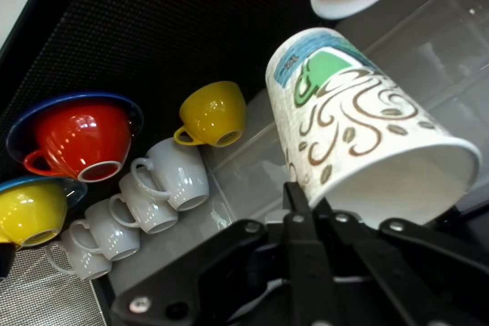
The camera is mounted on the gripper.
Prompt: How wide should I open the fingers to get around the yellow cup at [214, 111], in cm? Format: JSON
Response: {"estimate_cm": 8.9}

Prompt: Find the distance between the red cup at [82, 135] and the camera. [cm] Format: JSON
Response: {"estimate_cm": 32.3}

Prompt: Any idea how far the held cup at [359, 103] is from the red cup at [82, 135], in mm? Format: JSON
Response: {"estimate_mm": 270}

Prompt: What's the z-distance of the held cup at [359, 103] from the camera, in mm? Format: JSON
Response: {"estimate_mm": 152}

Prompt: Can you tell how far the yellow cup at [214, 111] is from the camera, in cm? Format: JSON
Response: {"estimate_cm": 42.8}

